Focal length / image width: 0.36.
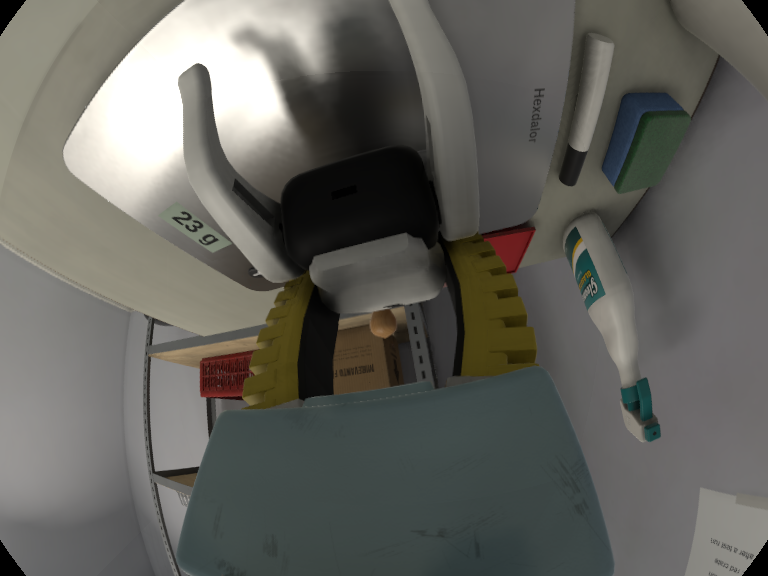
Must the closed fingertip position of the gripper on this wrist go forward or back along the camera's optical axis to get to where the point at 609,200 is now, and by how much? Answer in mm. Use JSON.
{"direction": "forward", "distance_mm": 100}

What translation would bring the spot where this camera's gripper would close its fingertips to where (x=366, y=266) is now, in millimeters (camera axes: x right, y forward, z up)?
(-7, -50, -1)

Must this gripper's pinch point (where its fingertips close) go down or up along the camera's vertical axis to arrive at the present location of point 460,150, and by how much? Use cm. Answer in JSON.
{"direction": "up", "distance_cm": 2.9}

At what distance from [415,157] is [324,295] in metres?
0.067

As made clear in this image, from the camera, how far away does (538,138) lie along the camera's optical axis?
0.137 meters

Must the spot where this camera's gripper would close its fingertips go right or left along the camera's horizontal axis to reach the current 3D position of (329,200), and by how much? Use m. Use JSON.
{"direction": "left", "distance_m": 0.019}

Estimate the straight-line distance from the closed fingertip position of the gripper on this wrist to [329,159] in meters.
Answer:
0.071

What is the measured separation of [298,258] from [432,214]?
48 millimetres

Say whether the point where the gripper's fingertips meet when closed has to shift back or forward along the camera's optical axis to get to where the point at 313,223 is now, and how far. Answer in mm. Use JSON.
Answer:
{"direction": "back", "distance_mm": 55}

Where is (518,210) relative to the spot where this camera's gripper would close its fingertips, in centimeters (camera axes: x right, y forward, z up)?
(11.1, 6.6, 5.7)

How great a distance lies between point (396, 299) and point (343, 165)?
0.190 feet

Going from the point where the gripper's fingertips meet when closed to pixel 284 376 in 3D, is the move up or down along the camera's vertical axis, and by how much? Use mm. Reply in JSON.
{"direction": "down", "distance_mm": 35}

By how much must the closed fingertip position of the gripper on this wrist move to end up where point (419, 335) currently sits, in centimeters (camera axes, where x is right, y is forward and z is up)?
(8.7, 53.7, -12.6)

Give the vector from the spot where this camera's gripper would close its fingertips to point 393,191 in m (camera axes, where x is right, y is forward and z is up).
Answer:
(0.002, -0.059, 0.022)

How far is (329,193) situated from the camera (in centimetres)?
8.5

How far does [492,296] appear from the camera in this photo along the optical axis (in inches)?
3.22

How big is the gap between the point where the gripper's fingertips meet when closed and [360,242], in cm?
5.3

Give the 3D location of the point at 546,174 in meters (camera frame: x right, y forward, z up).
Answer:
(0.119, 0.167, 0.083)

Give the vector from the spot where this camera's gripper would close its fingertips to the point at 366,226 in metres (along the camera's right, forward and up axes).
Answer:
(-0.007, -0.056, 0.011)

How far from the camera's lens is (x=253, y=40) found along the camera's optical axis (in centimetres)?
7.0
